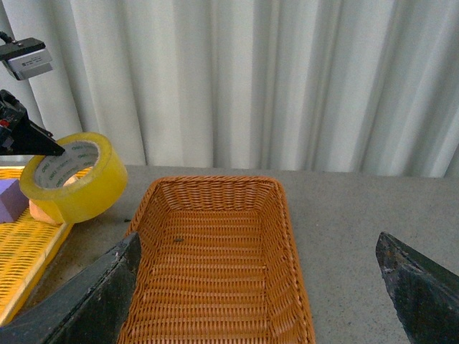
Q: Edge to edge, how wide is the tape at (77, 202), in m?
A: I'd estimate 0.105 m.
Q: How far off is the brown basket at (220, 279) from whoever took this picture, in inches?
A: Estimated at 16.1 in.
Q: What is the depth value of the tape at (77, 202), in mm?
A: About 328 mm from the camera.
